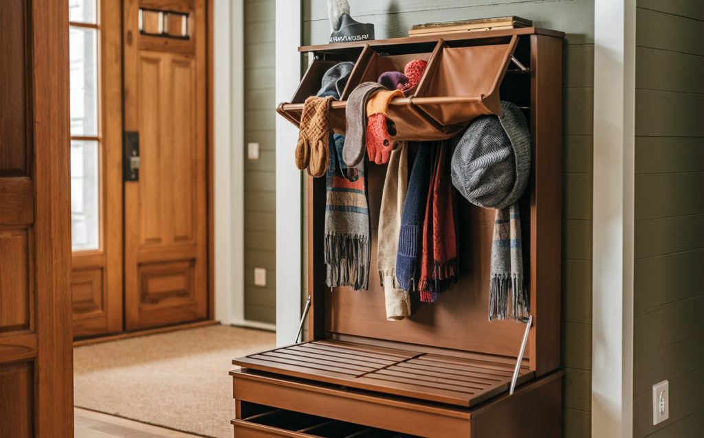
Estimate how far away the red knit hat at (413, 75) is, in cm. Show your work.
Edges: (421, 59), (405, 91)
Physical size ≈ 10.2 cm
Size in the image = √((421 - 405)² + (91 - 59)²) = 36 px
Focal length ≈ 920 px
Distance from the camera = focal length · physical size / size in the image = 920 · 10.2 / 36 = 260.7 cm
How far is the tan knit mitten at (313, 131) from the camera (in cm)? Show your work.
Edges: (315, 96), (311, 176)
Physical size ≈ 22.2 cm
Size in the image = √((315 - 311)² + (176 - 96)²) = 80 px
Distance from the camera = focal length · physical size / size in the image = 920 · 22.2 / 80 = 255.3 cm
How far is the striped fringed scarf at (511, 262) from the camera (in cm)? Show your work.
Edges: (514, 203), (514, 320)
Physical size ≈ 31.7 cm
Size in the image = 320 - 203 = 117 px
Distance from the camera = focal length · physical size / size in the image = 920 · 31.7 / 117 = 249.3 cm
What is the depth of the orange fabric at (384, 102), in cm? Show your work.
Edges: (367, 101), (405, 96)
Physical size ≈ 9.9 cm
Size in the image = √((405 - 367)² + (101 - 96)²) = 38 px
Distance from the camera = focal length · physical size / size in the image = 920 · 9.9 / 38 = 239.7 cm
